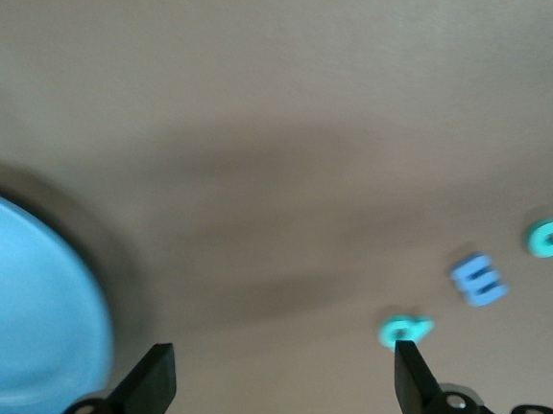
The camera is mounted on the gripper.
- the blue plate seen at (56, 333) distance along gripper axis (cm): 8.6
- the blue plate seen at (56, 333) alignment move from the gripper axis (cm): left 16.4, down 3.2
